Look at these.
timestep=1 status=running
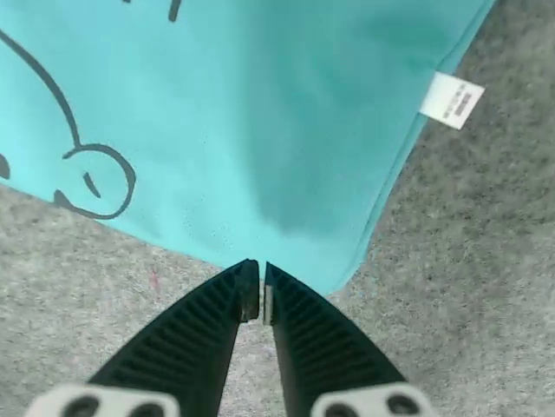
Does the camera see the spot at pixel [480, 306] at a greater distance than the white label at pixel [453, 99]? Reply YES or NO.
YES
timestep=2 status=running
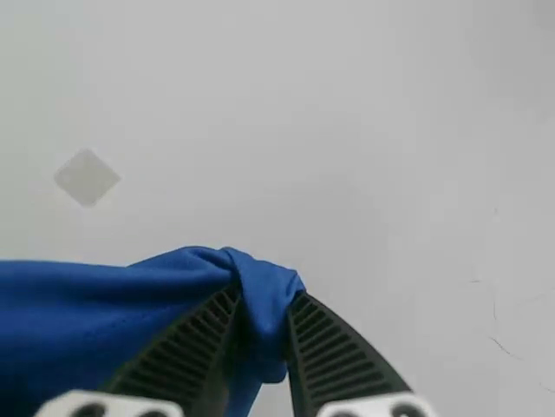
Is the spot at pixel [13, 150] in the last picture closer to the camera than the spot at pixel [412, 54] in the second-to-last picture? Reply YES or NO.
NO
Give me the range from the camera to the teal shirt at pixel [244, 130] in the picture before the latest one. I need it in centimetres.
15.4 cm
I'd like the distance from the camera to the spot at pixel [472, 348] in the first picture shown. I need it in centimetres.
22.6 cm
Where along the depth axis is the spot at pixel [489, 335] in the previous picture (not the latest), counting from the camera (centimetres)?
22.1 cm
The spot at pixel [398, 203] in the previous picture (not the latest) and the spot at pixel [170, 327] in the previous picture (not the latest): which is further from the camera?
the spot at pixel [398, 203] in the previous picture (not the latest)
